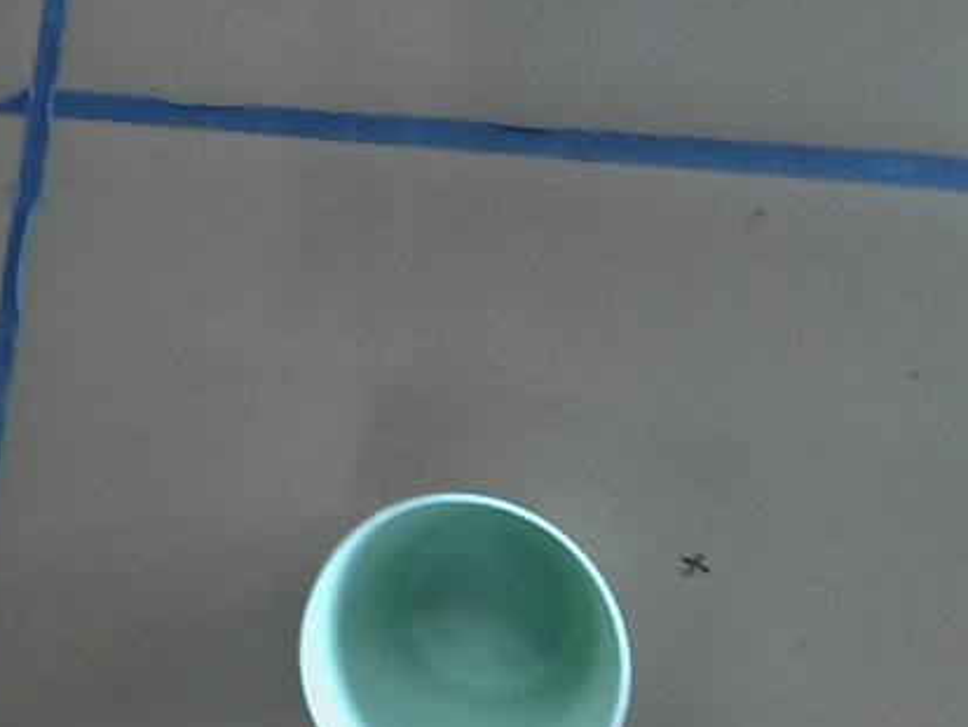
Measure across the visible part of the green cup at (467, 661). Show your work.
Actual size ≈ 7.9 cm
Edge pixels: (298, 661), (631, 661)
Apparent size = 631 - 298 = 333 px
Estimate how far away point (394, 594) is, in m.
0.328
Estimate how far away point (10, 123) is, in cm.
38.2
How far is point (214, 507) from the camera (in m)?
0.355
